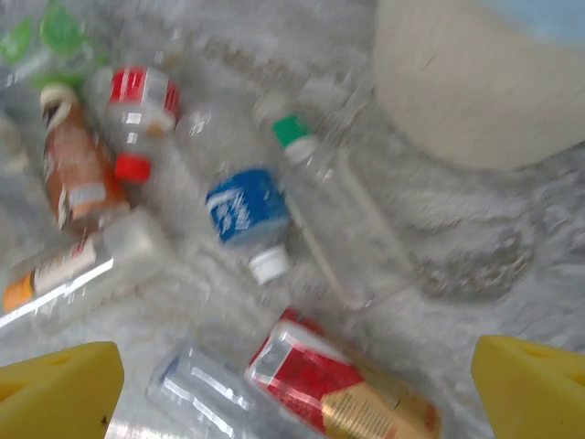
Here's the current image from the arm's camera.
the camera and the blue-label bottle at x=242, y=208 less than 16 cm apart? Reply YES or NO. NO
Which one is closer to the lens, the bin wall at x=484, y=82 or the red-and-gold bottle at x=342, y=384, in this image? the bin wall
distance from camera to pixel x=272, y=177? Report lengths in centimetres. 30.6 cm
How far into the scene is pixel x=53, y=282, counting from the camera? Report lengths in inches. 11.3 in
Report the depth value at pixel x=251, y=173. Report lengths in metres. 0.293 m
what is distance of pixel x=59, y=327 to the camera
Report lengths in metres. 0.331 m
